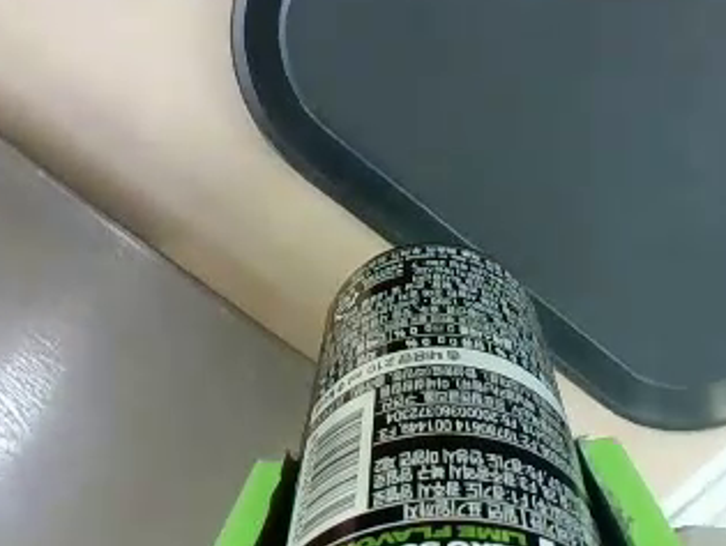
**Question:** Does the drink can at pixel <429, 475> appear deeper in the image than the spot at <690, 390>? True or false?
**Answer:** false

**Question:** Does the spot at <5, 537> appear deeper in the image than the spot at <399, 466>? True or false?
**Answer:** true

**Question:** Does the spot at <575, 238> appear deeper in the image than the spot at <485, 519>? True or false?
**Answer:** true

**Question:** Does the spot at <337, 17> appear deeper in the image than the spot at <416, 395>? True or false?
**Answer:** true

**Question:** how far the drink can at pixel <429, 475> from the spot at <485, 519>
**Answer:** about 1.1 centimeters

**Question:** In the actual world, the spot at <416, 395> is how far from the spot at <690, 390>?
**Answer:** about 24.0 centimeters

